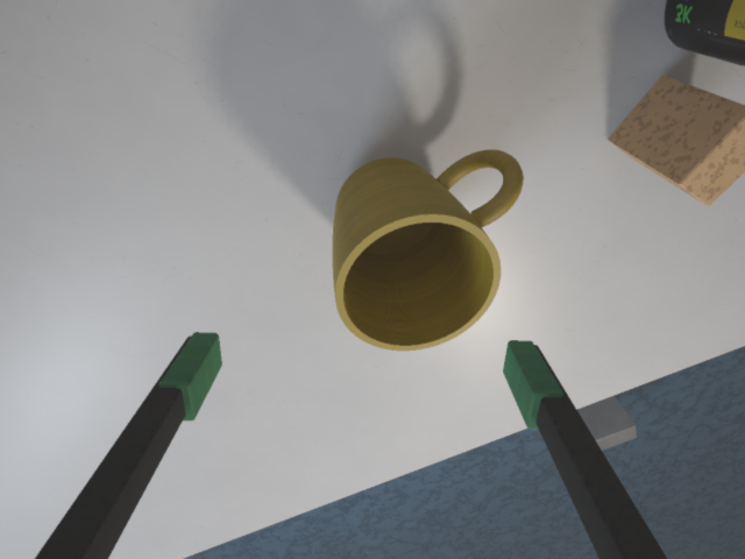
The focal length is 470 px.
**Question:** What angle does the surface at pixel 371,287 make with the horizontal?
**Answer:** 84°

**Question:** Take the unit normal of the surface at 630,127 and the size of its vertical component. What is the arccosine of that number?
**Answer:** 90°

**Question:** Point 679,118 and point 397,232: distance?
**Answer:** 17.2 centimeters

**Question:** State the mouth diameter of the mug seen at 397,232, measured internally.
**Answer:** 7.7 centimeters

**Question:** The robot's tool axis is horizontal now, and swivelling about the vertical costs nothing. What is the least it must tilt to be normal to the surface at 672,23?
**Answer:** 0°

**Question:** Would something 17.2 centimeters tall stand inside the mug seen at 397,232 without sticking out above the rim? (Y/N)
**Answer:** N

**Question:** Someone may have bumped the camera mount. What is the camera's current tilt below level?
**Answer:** 53°

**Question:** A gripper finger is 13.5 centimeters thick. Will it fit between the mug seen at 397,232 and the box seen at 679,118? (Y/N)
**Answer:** N

